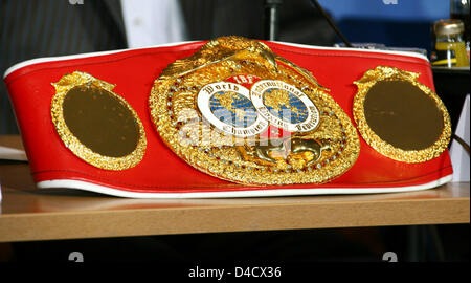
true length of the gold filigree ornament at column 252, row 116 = 25.1cm
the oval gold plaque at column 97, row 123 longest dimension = 12.5cm
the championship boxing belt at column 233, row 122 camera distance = 95.4cm
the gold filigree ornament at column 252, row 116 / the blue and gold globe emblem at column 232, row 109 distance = 2.5cm
